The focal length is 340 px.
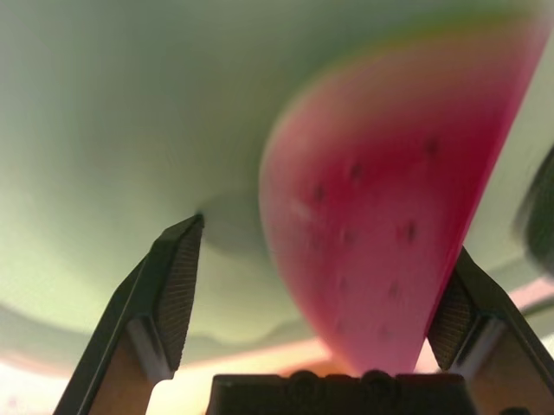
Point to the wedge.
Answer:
(381, 243)

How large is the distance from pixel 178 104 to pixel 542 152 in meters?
0.154

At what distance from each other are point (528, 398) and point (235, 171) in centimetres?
10.1

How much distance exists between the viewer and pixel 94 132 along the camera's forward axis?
0.355 feet

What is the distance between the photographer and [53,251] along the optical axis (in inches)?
5.04

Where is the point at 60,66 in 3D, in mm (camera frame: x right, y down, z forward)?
(-61, -41, 97)

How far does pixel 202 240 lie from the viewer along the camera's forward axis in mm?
139

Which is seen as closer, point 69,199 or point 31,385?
point 69,199

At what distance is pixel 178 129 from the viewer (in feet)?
0.370

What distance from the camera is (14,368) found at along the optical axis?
0.157 m

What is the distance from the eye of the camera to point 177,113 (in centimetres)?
11.0

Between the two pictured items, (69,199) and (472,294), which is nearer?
(472,294)

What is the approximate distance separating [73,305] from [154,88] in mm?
101

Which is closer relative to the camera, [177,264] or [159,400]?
[177,264]

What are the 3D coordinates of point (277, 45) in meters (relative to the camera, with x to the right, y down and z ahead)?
(0.002, -0.050, 0.104)

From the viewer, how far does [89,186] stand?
0.117 meters

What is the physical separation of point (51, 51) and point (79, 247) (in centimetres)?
7.0

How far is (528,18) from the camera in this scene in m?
0.108
